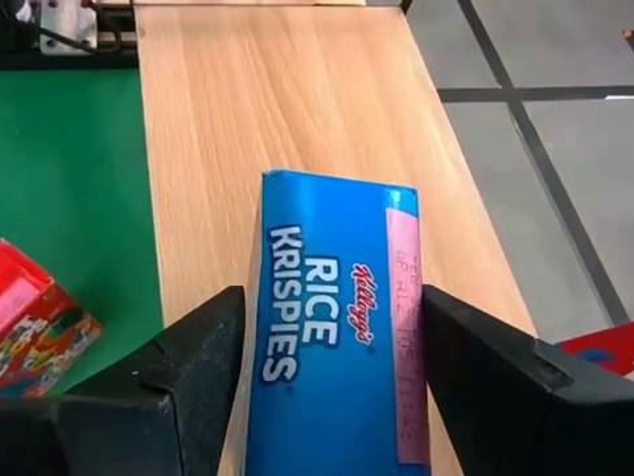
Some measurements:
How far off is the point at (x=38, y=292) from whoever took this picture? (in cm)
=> 21.8 centimeters
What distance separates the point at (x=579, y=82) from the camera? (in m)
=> 1.908 meters
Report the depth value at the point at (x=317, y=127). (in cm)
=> 26.9 centimeters
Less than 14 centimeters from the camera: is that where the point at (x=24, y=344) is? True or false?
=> false
